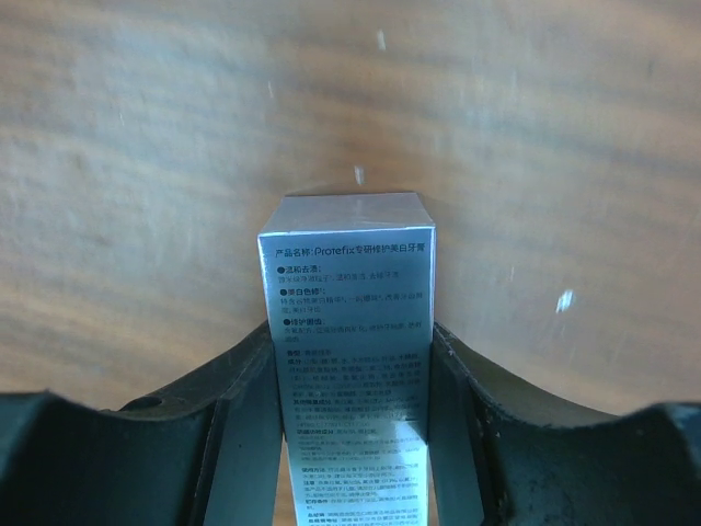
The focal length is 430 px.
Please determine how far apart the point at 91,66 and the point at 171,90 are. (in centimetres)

roughly 2.3 centimeters

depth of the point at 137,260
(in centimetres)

roughly 14.5 centimeters

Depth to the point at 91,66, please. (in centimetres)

roughly 12.2 centimeters

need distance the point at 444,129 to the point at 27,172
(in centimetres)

roughly 13.0 centimeters

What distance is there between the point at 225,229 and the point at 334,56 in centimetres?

roughly 6.3 centimeters

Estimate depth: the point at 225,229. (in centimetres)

roughly 14.1 centimeters

